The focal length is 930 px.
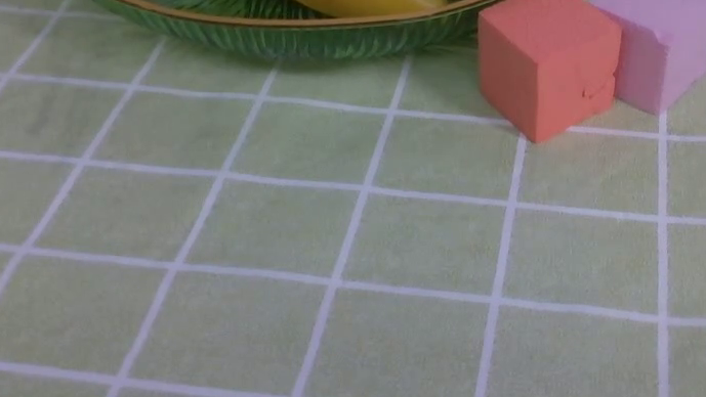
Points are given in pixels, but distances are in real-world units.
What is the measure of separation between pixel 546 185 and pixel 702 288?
0.198 ft

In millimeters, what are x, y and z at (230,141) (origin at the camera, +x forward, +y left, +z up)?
(328, 42, 20)

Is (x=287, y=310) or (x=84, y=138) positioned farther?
(x=84, y=138)

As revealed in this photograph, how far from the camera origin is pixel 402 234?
0.947 ft

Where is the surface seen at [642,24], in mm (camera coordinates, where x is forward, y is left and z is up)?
(297, -96, 58)

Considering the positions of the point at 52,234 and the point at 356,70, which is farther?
the point at 356,70

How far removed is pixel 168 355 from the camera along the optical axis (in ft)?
0.878

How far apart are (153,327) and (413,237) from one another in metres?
0.078

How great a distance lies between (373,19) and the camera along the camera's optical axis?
0.311m

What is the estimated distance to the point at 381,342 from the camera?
0.857 ft

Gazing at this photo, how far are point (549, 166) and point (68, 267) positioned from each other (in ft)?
0.497

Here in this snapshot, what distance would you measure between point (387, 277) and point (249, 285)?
0.040 meters

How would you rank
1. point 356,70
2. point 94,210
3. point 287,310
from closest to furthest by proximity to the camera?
point 287,310 < point 94,210 < point 356,70

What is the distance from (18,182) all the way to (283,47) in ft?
0.315

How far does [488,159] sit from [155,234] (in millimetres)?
108

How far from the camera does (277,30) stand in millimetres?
316

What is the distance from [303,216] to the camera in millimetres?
299

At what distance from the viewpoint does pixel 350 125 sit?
12.89 inches

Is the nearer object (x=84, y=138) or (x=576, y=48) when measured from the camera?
(x=576, y=48)

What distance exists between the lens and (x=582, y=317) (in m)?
0.258

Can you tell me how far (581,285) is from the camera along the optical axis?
0.267m

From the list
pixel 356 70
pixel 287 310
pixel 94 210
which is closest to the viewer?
pixel 287 310

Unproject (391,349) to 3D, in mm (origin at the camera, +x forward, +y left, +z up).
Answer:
(259, -11, -42)
